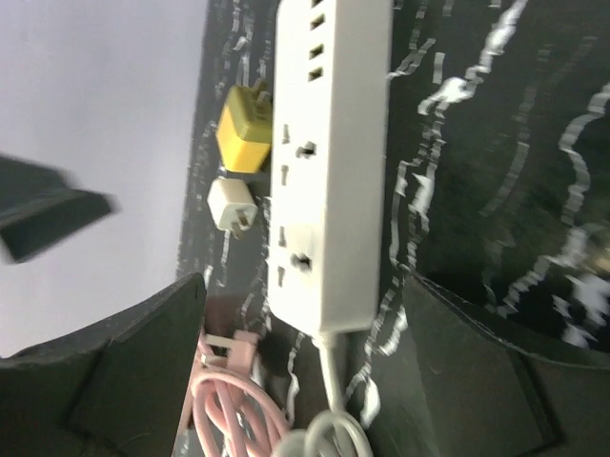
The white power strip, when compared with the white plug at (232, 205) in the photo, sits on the right.
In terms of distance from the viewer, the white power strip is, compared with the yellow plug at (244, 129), closer.
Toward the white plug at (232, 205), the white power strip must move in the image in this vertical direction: down.
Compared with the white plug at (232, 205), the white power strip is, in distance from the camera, closer.
